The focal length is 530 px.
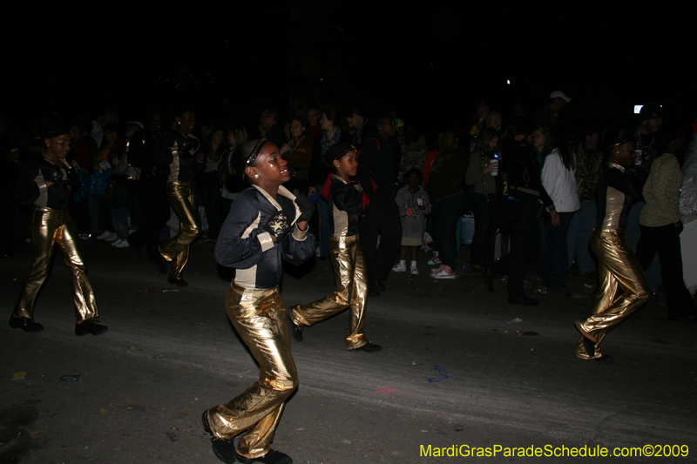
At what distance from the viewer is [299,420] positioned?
3.80 meters

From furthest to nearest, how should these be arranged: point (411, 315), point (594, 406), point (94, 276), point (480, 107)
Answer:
point (480, 107) > point (94, 276) > point (411, 315) > point (594, 406)

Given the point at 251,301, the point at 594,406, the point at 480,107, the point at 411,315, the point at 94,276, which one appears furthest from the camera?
the point at 480,107

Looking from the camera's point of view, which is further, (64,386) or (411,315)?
(411,315)

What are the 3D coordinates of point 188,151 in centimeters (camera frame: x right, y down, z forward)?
(-219, -110, 728)

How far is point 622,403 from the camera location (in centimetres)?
414

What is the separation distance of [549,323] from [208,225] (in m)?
7.22

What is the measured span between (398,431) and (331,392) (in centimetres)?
75

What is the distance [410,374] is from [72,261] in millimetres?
3440

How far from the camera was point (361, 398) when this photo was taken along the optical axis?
13.5ft

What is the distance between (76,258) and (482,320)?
4.36 metres

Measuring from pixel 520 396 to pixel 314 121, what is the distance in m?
6.90

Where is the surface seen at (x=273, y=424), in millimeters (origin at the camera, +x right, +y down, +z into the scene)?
(-461, 1177, 3248)

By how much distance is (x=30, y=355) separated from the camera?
4836 mm

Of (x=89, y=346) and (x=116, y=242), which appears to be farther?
(x=116, y=242)

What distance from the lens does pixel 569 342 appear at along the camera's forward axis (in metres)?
5.41

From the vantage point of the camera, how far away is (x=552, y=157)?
7.10 meters

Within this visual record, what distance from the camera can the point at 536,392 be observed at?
169 inches

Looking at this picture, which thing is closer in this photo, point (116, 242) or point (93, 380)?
point (93, 380)

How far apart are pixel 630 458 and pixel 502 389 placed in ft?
3.53

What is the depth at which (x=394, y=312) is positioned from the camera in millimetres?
6355

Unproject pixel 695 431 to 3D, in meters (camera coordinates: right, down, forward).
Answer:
(2.45, 1.41, 3.76)

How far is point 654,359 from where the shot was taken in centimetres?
505
